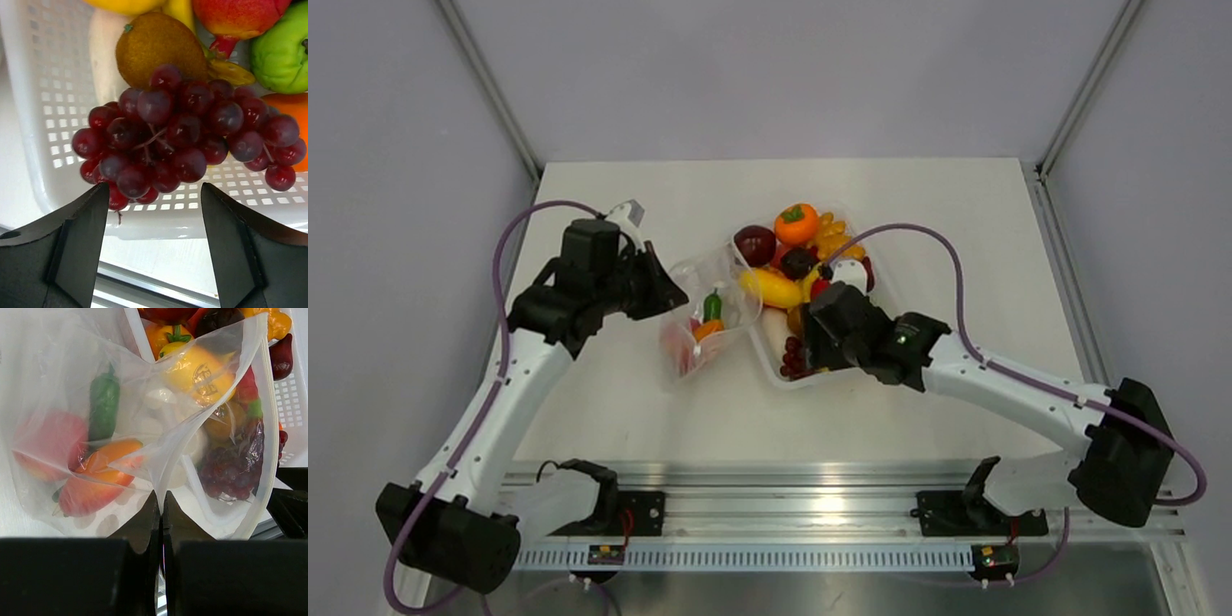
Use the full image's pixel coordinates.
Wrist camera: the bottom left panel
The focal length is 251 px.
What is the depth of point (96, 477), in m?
0.26
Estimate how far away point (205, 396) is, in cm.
27.0
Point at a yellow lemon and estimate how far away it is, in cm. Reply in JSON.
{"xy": [200, 371], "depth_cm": 26.6}
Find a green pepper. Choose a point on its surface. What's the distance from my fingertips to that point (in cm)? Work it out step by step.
Where the fingertips would meet: pixel (163, 496), depth ≈ 14.9 cm
Green pepper: pixel (103, 404), depth ≈ 28.7 cm
Ahead = object depth - fingertip depth = 28.7 - 14.9 = 13.8 cm
Right of the fingertips ≈ -7.0 cm
Down from the fingertips ≈ -8.8 cm
Straight-line distance = √(ahead² + right² + down²) = √(13.8² + (-7.0)² + (-8.8)²) = 17.8 cm
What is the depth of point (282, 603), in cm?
2.8
